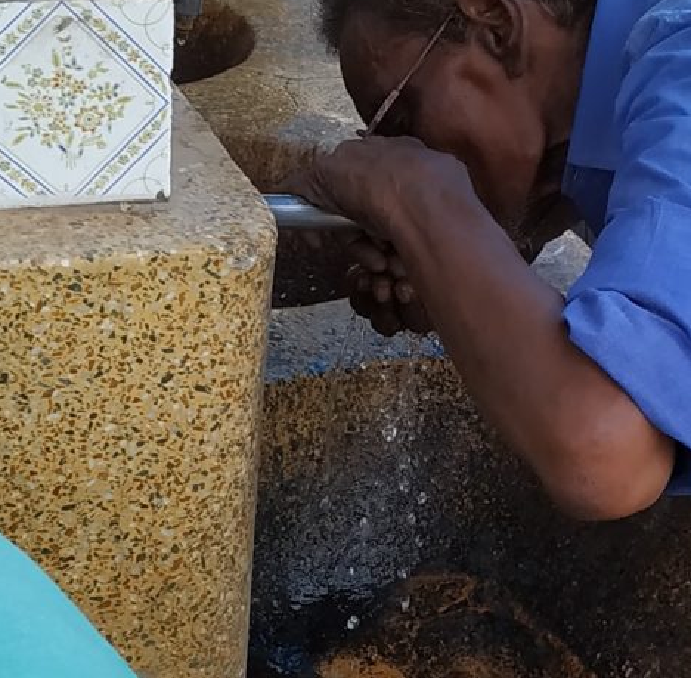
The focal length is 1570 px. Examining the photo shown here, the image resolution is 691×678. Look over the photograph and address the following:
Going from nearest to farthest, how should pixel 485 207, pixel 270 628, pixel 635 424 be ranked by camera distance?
1. pixel 635 424
2. pixel 485 207
3. pixel 270 628

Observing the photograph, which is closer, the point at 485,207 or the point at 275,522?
the point at 485,207

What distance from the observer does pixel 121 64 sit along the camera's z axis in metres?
1.09

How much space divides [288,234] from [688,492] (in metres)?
0.69

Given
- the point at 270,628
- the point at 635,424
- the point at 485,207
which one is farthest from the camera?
the point at 270,628

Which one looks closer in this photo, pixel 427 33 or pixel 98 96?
pixel 98 96

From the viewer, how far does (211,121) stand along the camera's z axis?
6.49 feet

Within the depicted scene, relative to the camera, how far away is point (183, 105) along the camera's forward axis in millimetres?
1363

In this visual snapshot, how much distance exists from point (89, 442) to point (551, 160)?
0.53 meters

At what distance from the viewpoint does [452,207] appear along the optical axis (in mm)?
1255

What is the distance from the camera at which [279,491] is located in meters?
1.69

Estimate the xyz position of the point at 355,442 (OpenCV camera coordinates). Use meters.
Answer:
(0.01, 0.11, 1.69)

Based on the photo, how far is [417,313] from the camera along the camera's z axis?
153cm

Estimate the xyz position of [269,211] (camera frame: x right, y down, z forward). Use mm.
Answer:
(-57, -96, 1182)

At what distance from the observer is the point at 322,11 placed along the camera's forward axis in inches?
62.9

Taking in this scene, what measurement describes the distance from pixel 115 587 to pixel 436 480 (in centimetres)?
58

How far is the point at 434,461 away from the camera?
1734 millimetres

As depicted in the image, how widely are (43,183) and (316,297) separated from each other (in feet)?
3.07

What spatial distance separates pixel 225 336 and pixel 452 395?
58cm

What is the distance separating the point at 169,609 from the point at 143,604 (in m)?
0.02

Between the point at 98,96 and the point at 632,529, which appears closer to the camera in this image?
the point at 98,96

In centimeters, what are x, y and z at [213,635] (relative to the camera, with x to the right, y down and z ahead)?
(-11, 24, 131)

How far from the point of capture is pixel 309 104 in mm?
2049
